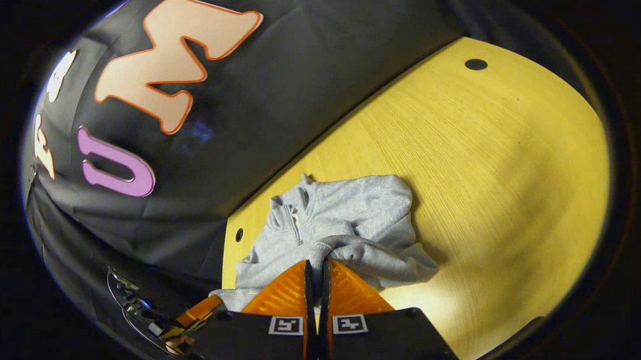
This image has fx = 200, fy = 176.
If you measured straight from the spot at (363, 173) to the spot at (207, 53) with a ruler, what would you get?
17.4 inches
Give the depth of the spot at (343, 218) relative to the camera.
13.3 inches
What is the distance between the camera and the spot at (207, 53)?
10.6 inches
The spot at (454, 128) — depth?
11.1 inches
